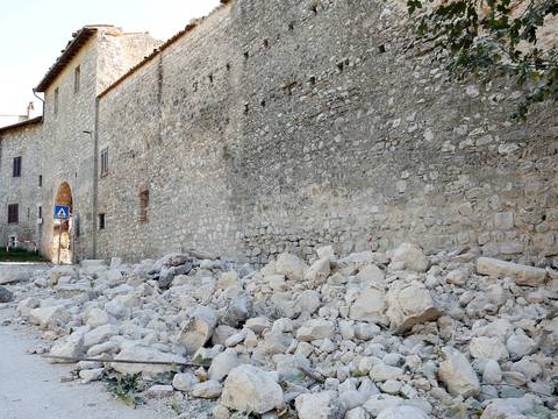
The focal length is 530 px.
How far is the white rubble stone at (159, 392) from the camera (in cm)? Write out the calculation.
Edge pixels: (146, 391), (173, 391)
Actual size ≈ 21.1 cm
Size in pixels = 173 - 146 = 27 px
Depth = focal length · actual size / size in pixels = 530 · 21.1 / 27 = 414.2 cm
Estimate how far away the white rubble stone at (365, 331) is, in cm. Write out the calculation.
Edge pixels: (354, 331), (380, 331)
Actual size ≈ 21.8 cm
Size in pixels = 380 - 354 = 26 px
Depth = focal length · actual size / size in pixels = 530 · 21.8 / 26 = 444.4 cm
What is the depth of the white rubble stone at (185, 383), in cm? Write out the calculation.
Edge pixels: (171, 381), (199, 381)
Actual size ≈ 21.7 cm
Size in pixels = 199 - 171 = 28 px
Depth = focal length · actual size / size in pixels = 530 · 21.7 / 28 = 410.8 cm
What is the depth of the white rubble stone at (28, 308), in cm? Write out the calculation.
Edge pixels: (18, 315), (37, 298)
Actual size ≈ 33.9 cm
Size in pixels = √((37 - 18)² + (315 - 298)²) = 25 px
Depth = focal length · actual size / size in pixels = 530 · 33.9 / 25 = 718.7 cm
